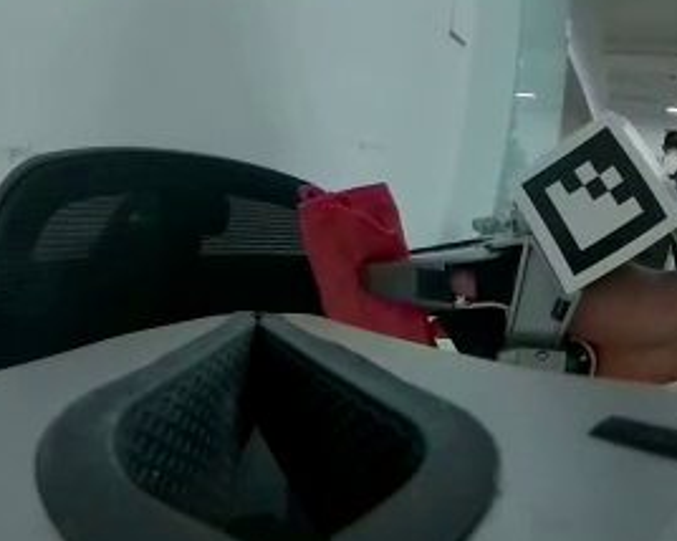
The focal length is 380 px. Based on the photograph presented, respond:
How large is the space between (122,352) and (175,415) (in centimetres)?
2.1

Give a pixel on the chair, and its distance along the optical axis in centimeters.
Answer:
[112, 238], 22.2 centimeters

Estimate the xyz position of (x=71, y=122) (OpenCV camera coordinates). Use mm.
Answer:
(-232, -116, 263)

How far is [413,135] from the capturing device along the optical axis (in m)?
0.693

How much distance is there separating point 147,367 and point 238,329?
2.9 centimetres

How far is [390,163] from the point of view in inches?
26.12

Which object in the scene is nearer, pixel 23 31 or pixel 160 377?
pixel 160 377

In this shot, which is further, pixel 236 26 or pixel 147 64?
pixel 236 26

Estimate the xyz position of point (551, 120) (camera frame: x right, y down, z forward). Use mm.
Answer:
(817, -495, 1308)

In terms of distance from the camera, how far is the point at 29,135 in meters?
0.240

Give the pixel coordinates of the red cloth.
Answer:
(352,238)

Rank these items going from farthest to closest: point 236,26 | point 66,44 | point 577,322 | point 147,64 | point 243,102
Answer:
point 243,102
point 236,26
point 147,64
point 66,44
point 577,322

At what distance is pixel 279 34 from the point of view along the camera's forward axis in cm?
39.1

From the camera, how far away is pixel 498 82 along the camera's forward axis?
906 millimetres

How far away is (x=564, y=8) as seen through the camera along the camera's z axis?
1214mm

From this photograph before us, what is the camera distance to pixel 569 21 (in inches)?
50.61

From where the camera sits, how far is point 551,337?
0.200 m

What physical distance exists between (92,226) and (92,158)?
0.144ft

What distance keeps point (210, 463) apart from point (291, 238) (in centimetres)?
25.5
